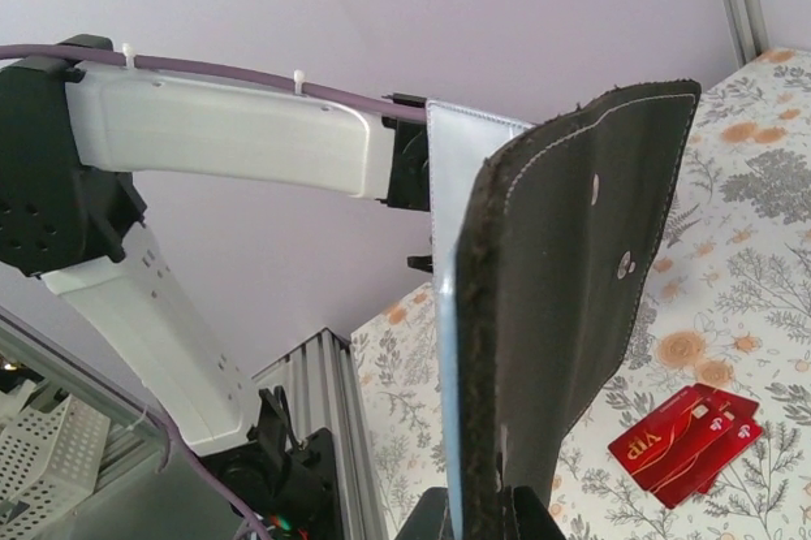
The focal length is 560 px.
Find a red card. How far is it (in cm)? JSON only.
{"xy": [743, 432], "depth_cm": 41.1}
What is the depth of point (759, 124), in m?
0.649
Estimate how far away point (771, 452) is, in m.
0.394
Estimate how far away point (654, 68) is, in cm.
76.0
